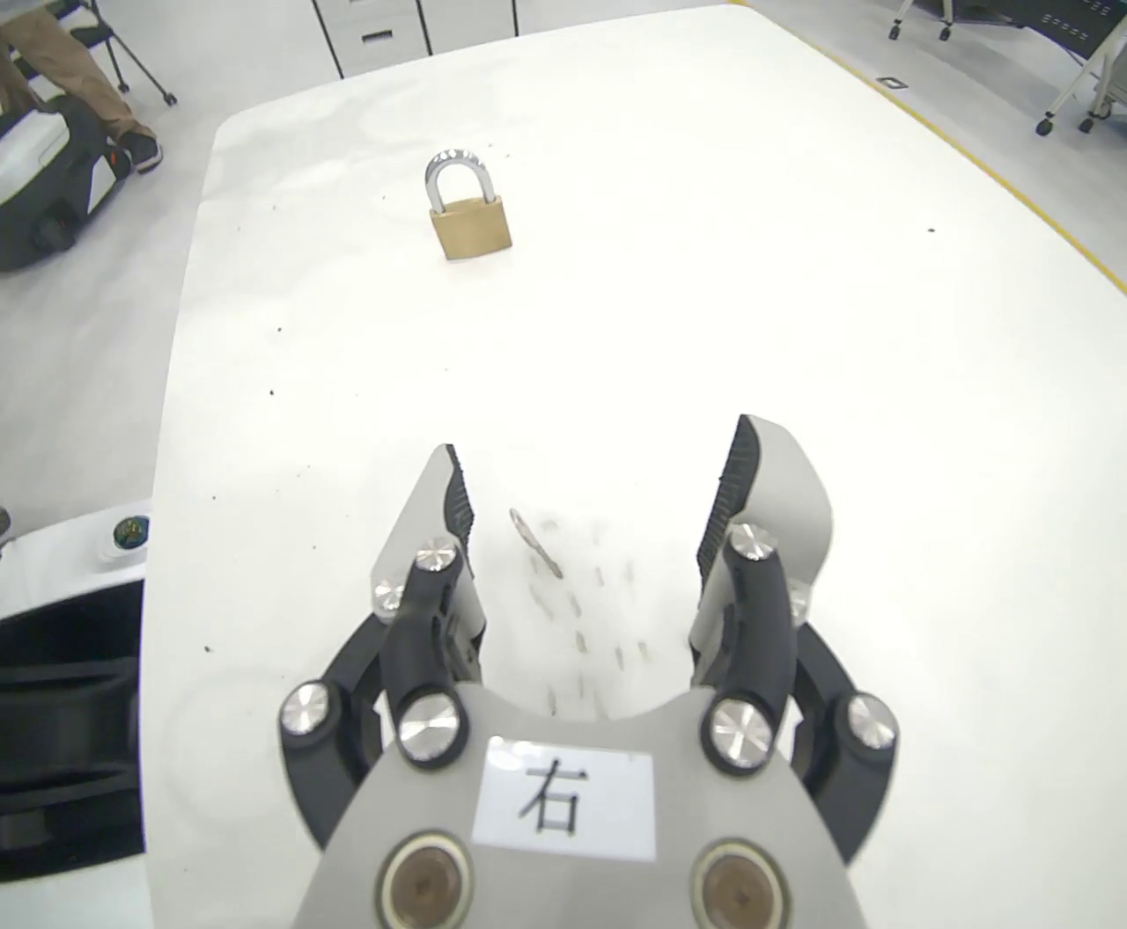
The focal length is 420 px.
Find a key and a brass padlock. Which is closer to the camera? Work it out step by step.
Key: at (533, 541), depth ≈ 18.5 cm
Brass padlock: at (467, 225), depth ≈ 25.6 cm
Depths: 18.5 < 25.6
Closer: key
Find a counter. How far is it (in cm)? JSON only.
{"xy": [705, 262], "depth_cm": 26.2}
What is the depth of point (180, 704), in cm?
16.1
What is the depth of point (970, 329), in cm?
23.1
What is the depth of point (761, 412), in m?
0.21
